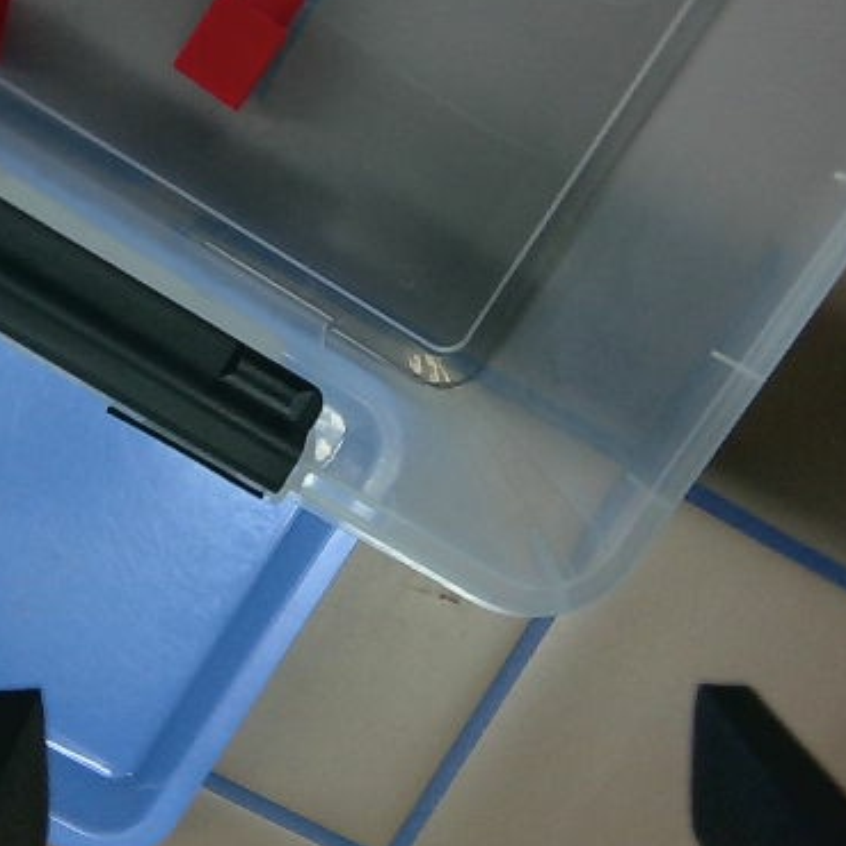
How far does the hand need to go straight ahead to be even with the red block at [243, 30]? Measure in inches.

10.6 in

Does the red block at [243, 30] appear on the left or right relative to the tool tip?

left

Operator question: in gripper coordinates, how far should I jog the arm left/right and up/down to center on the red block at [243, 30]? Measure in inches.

left: 1.2 in and up: 5.6 in

